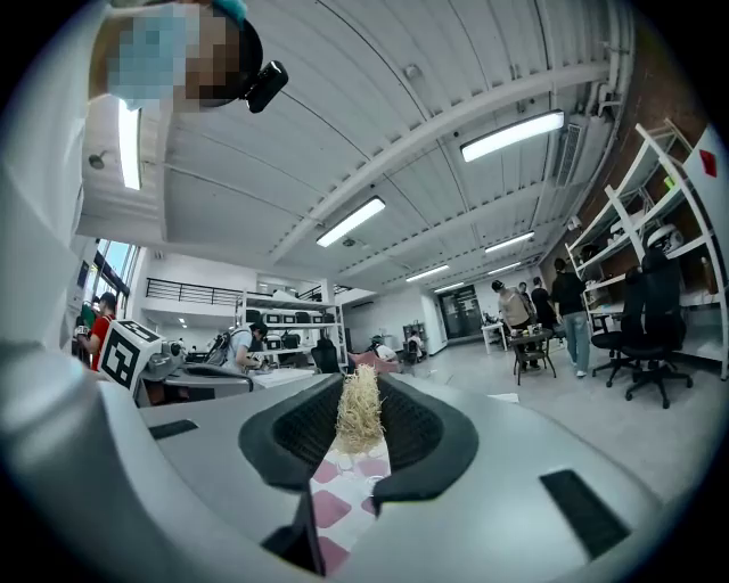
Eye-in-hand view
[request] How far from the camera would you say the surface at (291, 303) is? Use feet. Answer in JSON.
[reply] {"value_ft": 10.8}
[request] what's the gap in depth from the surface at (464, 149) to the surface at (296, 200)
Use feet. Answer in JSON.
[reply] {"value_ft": 3.0}
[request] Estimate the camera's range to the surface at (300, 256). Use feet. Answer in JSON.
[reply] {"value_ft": 11.8}
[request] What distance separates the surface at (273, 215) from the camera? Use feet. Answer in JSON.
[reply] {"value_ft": 7.5}
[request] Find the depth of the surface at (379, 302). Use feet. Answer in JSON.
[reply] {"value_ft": 18.2}
